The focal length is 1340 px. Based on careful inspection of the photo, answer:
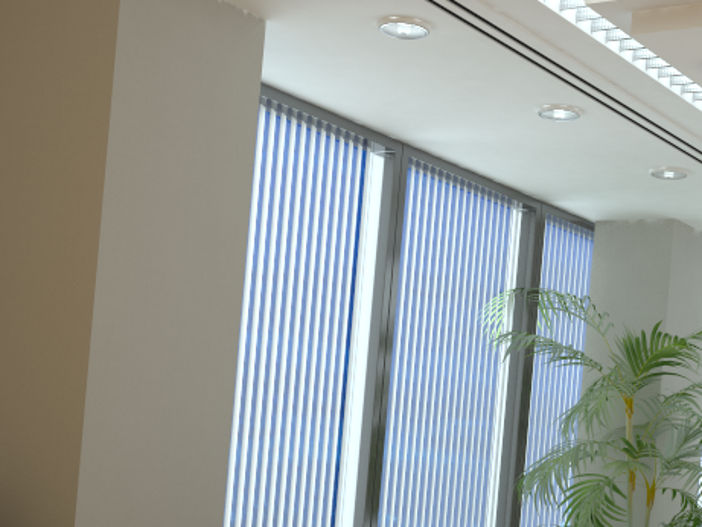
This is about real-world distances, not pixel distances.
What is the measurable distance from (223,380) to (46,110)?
124 cm

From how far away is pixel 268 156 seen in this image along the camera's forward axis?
22.8 feet

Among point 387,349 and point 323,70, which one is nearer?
point 323,70

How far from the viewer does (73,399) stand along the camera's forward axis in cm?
501

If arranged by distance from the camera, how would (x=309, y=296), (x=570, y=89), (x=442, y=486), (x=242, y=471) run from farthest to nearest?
(x=442, y=486) → (x=309, y=296) → (x=242, y=471) → (x=570, y=89)

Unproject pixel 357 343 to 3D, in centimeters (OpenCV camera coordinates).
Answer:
(3, 45, 760)

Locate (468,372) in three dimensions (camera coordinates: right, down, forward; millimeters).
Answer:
(747, 692, 8525)

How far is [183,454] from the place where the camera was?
211 inches

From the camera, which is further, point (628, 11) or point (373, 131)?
point (373, 131)

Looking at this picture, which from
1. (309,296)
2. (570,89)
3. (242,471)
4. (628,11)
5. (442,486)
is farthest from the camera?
(442,486)

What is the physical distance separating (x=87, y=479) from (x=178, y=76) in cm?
160

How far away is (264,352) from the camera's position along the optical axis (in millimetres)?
6916

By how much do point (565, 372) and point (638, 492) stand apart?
1.09 m

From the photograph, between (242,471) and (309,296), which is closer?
(242,471)

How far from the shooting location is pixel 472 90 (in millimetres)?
6526

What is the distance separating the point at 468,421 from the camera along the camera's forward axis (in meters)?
8.53

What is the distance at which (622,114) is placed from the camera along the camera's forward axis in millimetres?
6647

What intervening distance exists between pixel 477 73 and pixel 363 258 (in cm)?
172

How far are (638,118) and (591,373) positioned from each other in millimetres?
3038

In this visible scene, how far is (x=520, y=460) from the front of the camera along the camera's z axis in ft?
28.7

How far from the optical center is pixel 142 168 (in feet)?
17.2

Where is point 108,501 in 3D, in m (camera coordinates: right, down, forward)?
(-0.91, 0.89, 5.04)

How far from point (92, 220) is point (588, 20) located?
2111 mm
